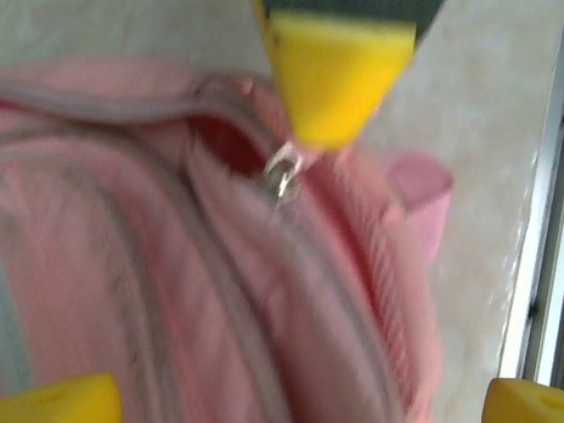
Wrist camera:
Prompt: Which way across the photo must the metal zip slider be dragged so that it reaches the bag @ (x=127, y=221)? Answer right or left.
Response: left

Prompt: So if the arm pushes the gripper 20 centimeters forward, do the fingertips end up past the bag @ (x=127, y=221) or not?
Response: yep

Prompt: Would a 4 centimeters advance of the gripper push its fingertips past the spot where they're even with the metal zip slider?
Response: nope

